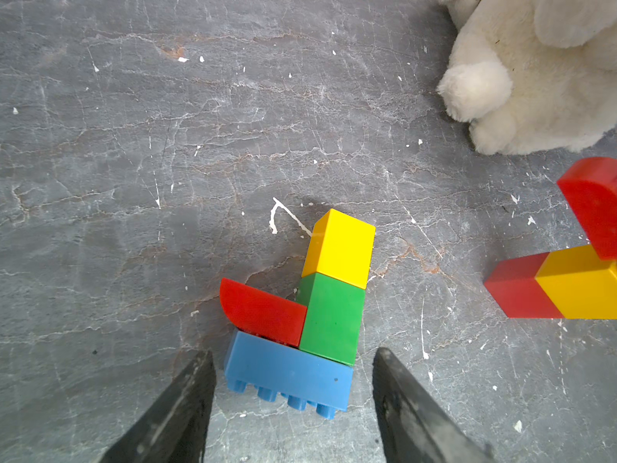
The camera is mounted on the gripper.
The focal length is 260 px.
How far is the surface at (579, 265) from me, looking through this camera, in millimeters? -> 172 millimeters
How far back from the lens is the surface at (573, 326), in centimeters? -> 24.5 centimeters
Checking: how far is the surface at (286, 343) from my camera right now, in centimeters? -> 13.4 centimeters
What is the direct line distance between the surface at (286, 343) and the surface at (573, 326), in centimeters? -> 26.9 centimeters
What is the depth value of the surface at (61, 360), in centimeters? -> 12.6 centimeters
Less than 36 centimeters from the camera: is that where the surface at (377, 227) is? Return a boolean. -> true
